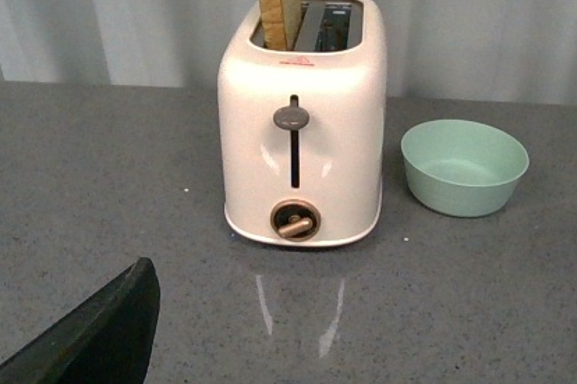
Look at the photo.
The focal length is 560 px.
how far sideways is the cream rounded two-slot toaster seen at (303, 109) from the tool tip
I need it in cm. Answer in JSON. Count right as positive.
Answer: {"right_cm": -2.4}
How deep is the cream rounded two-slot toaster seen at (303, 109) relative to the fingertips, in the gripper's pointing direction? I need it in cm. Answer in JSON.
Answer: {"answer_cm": 26.7}
